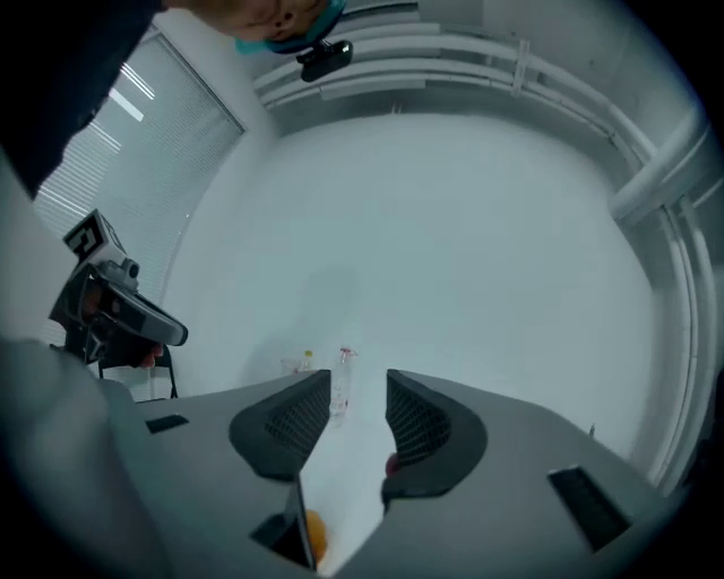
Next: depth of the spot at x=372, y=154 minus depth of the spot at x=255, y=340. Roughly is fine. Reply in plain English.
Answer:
The spot at x=372, y=154 is 6 in farther back.
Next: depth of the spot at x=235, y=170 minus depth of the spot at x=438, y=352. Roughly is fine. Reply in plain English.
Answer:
The spot at x=235, y=170 is 18 in farther back.
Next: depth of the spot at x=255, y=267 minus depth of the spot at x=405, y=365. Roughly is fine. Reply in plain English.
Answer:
The spot at x=255, y=267 is 11 in farther back.
